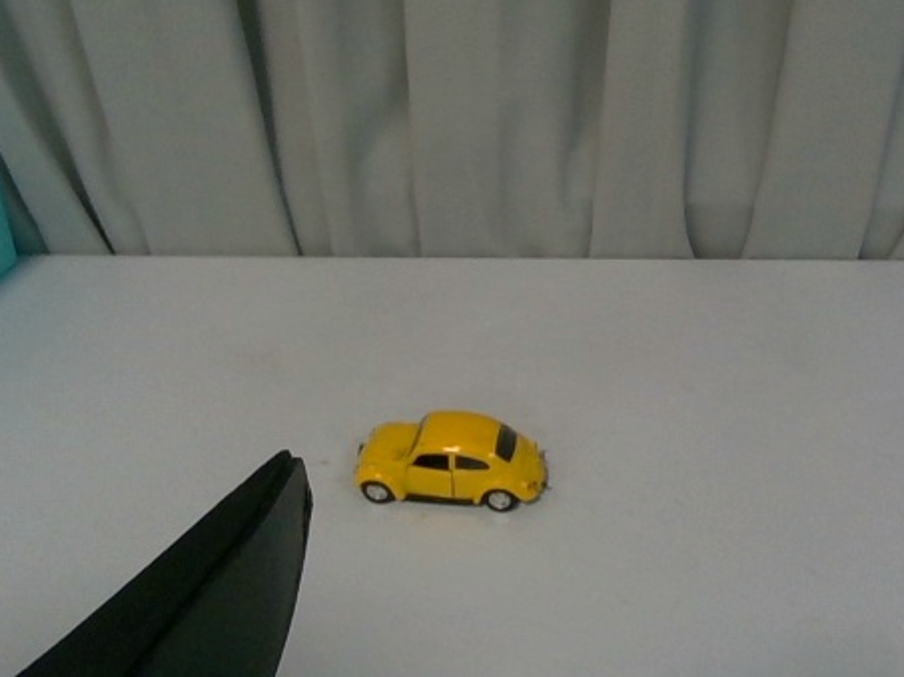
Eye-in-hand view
**depth from camera for the car
a: 0.839 metres b: 0.414 metres c: 1.703 metres**
b

**Does the car surpass 0.1 metres in width?
a: Yes b: No**
b

